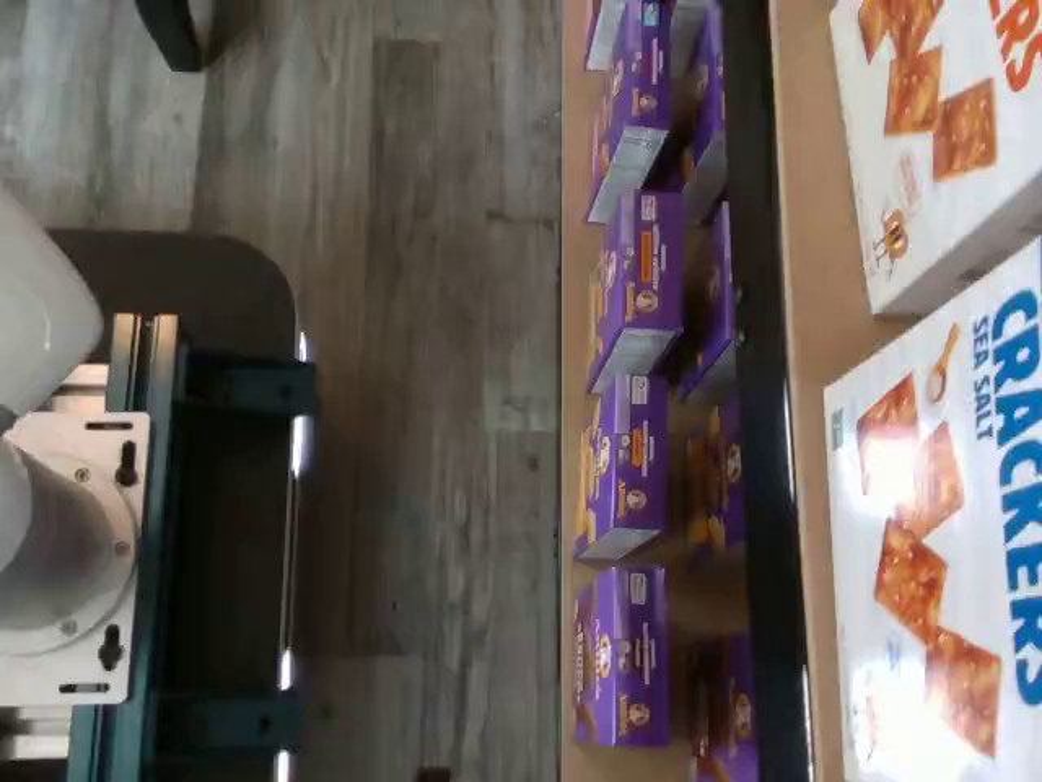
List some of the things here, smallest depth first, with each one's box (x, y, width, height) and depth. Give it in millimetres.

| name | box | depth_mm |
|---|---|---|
| white cracker box | [824, 241, 218, 541] | 291 |
| white cracker box | [830, 0, 212, 314] | 336 |
| purple snack box | [573, 567, 98, 179] | 777 |
| purple snack box | [575, 375, 93, 185] | 832 |
| purple snack box | [690, 634, 69, 148] | 866 |
| purple snack box | [588, 191, 96, 202] | 880 |
| purple snack box | [588, 0, 83, 223] | 920 |
| purple snack box | [685, 399, 61, 161] | 927 |
| purple snack box | [677, 202, 59, 197] | 939 |
| purple snack box | [684, 0, 44, 223] | 1007 |

